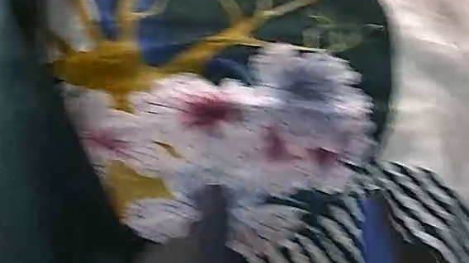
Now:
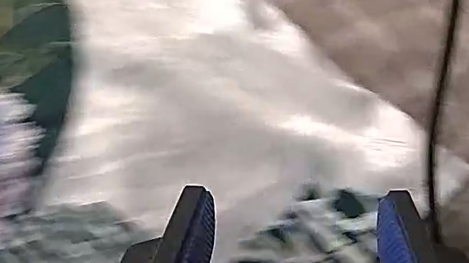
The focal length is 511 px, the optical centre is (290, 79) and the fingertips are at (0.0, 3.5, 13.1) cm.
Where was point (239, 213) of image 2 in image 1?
out of view
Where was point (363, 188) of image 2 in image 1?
out of view
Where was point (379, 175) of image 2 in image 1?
out of view
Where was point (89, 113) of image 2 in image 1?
[409, 94]
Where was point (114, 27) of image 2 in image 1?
[416, 24]
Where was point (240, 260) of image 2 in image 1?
out of view
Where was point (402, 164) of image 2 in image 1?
out of view
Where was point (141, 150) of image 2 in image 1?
[454, 135]
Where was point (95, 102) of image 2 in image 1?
[412, 86]
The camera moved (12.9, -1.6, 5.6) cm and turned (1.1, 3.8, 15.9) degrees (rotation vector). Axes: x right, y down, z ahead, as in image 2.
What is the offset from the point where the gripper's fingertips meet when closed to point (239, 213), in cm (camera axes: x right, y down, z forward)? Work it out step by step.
Same point in image 1: out of view, so can't triangulate
Depth by eye ≈ 18.2 cm
Right of the camera = (x - centre x) × depth / focal length = (239 - 290) × 18.2 / 511 = -1.8 cm
Down from the camera = (y - centre y) × depth / focal length = (213 - 79) × 18.2 / 511 = 4.8 cm
From the fingertips = (right, down, depth) - fingertips = (-1.8, 4.8, 18.2) - (0.0, 3.5, 13.1) = (-1.8, 1.3, 5.1) cm
Between the fingers? no
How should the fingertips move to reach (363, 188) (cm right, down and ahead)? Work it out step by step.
Same point in image 1: out of view, so can't triangulate
Depth by eye ≈ 19.1 cm
Right of the camera = (x - centre x) × depth / focal length = (363 - 290) × 19.1 / 511 = 2.7 cm
Down from the camera = (y - centre y) × depth / focal length = (188 - 79) × 19.1 / 511 = 4.1 cm
From the fingertips = (right, down, depth) - fingertips = (2.7, 4.1, 19.1) - (0.0, 3.5, 13.1) = (2.7, 0.6, 6.0) cm
Between the fingers? no
